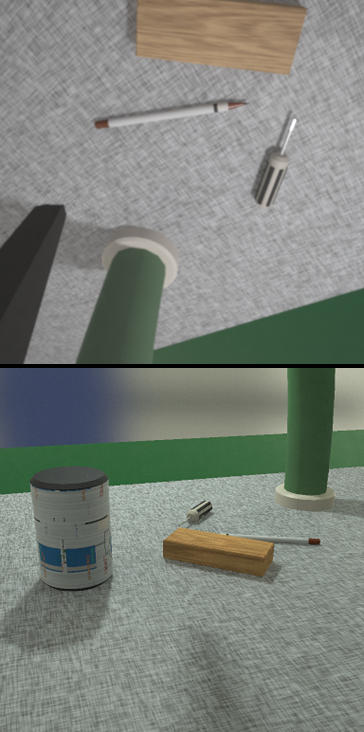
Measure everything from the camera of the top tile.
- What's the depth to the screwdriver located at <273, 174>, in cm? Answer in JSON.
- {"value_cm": 30.4}
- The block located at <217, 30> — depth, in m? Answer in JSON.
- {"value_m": 0.237}
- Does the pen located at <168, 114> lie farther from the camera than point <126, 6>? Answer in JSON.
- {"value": true}
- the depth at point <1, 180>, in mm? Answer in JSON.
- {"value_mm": 366}
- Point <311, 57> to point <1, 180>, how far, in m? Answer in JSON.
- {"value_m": 0.334}
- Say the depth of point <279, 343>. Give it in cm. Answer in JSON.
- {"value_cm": 175.3}
